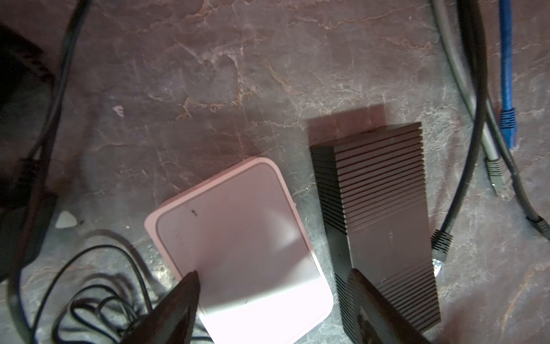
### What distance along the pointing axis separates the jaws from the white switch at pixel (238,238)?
0.016 metres

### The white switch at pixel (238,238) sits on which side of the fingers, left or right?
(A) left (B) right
A

